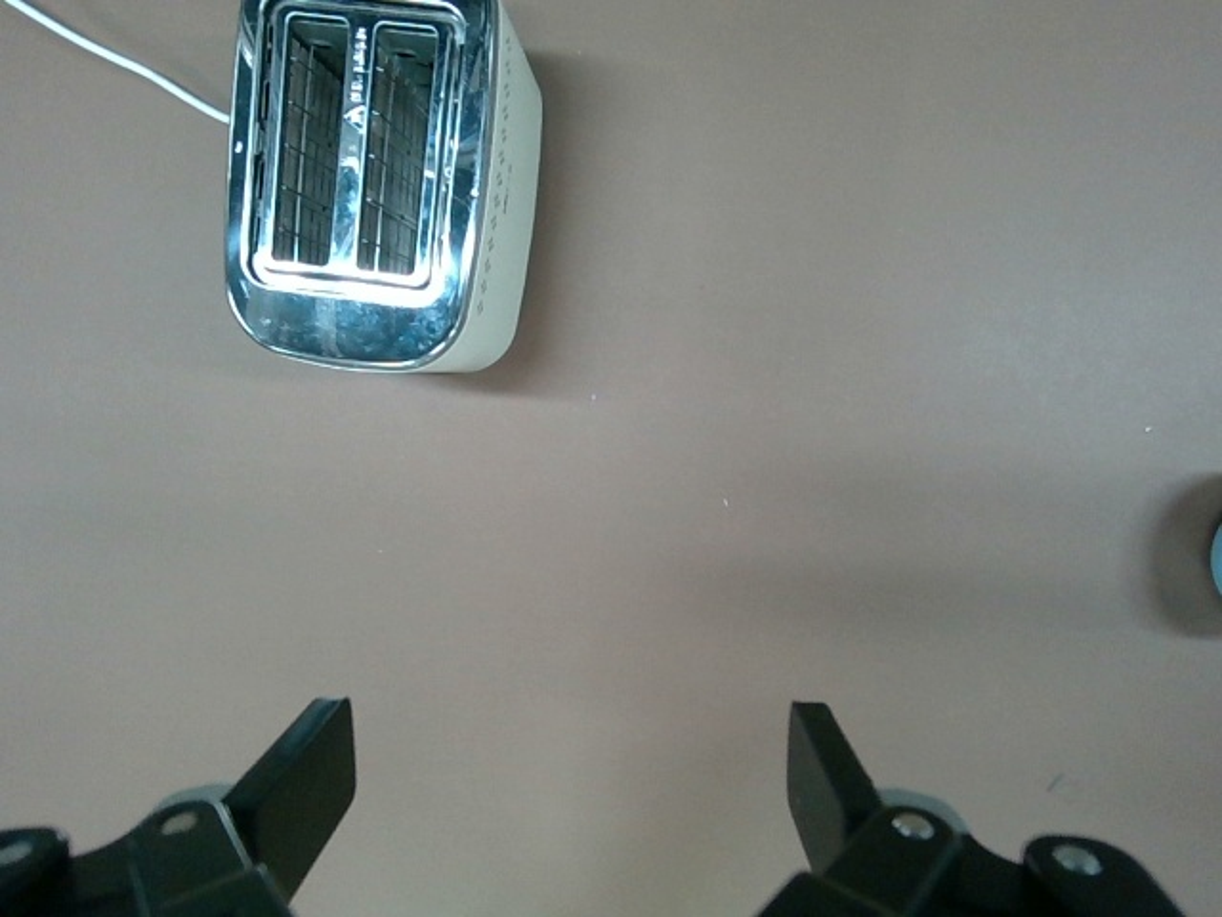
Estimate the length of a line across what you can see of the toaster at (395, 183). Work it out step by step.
Physical span ≈ 20.4 cm
Edge pixels: (230, 177), (535, 189)
Apparent span = √((535 - 230)² + (189 - 177)²) = 305 px
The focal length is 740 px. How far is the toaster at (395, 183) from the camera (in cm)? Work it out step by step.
Distance = focal length · physical span / apparent span = 740 · 20.4 / 305 = 49.5 cm
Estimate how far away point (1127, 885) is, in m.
0.093
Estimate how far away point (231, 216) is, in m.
0.444
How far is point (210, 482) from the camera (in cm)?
64.7
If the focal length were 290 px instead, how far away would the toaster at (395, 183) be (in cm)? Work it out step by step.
Distance = focal length · physical span / apparent span = 290 · 20.4 / 305 = 19.4 cm
